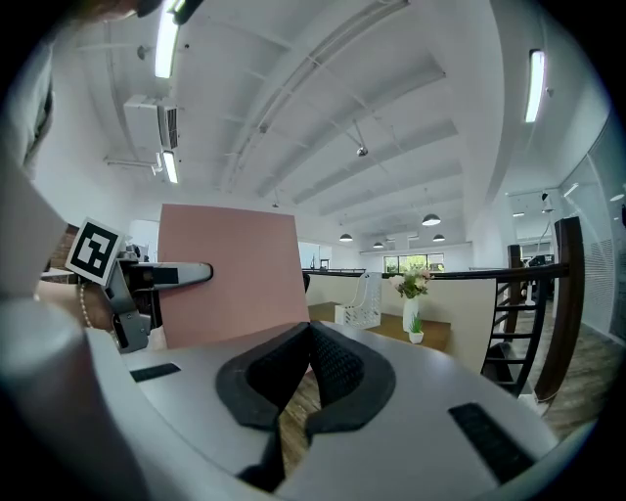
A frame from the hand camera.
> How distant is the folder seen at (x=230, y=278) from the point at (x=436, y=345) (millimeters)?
~762mm
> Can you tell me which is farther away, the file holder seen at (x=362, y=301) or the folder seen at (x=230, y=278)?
the file holder
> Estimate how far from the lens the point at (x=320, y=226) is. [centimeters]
~568.2cm
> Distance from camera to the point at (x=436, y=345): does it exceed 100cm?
nope
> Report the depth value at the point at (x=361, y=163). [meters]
~3.262m
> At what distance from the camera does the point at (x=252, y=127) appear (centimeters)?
~205.2cm
